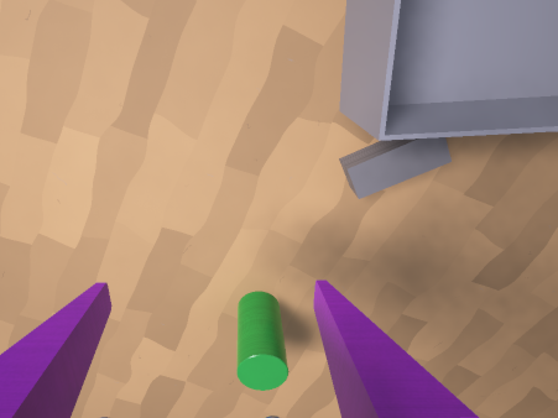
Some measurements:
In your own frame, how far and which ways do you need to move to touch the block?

Right 12.4 centimetres; up 1.4 centimetres; forward 12.6 centimetres

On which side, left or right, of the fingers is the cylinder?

Right

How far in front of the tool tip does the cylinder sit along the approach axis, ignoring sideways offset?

9.4 centimetres

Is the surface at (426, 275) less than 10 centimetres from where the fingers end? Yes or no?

No

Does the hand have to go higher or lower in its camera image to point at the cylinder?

Down

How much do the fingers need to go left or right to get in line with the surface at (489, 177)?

Right 21.5 centimetres

